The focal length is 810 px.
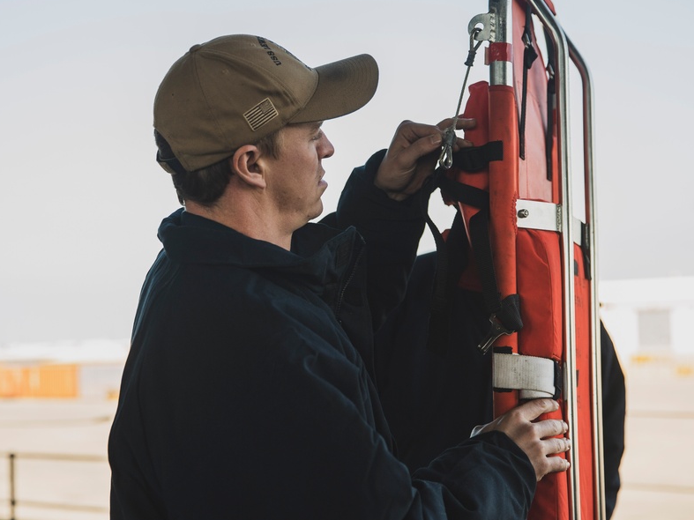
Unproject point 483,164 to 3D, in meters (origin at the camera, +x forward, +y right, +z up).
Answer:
(1.56, 0.26, 0.18)

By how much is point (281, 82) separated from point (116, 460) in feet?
2.22

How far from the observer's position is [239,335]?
121 centimetres

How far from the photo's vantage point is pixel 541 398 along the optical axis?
149cm

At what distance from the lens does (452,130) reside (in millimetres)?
1577

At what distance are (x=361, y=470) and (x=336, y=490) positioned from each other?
0.05 metres

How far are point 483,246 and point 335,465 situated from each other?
0.58m

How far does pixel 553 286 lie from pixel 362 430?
55 centimetres

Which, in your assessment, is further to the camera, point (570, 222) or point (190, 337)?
point (570, 222)

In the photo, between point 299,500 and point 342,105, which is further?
point 342,105

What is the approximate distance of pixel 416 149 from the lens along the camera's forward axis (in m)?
1.68

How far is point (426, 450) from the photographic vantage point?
1.91 metres

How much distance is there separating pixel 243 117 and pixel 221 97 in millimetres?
49

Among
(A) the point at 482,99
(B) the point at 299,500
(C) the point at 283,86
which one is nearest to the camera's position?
(B) the point at 299,500

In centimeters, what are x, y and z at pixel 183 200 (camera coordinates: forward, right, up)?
(146, -29, 11)

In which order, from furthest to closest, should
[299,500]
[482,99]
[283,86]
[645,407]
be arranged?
[645,407]
[482,99]
[283,86]
[299,500]

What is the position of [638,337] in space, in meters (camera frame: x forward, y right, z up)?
(43.27, 15.41, -4.08)

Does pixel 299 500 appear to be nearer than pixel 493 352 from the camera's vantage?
Yes

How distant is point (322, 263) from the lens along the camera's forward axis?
1366mm

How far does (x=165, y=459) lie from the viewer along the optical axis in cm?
120

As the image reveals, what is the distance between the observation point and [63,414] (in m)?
20.9

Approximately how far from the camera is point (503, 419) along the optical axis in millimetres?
1420

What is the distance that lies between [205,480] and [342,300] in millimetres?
531
